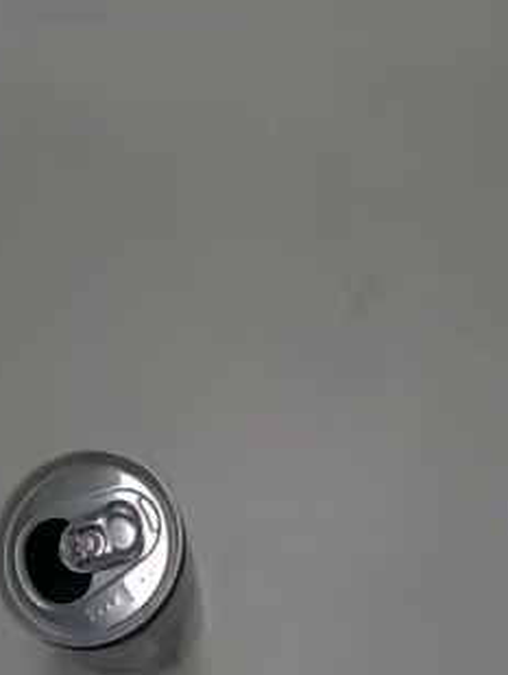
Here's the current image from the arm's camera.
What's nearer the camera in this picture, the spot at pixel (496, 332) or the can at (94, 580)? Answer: can at (94, 580)
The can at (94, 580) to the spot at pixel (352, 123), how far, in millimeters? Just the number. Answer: 278
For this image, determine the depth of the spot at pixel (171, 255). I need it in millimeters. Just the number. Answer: 392
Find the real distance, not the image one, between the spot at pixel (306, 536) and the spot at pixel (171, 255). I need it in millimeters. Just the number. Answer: 139
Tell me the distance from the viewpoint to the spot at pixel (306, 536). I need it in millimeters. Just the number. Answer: 337
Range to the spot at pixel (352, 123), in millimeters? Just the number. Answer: 429
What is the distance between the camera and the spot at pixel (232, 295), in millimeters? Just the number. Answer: 383
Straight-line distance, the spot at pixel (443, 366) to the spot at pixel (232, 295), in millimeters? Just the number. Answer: 96
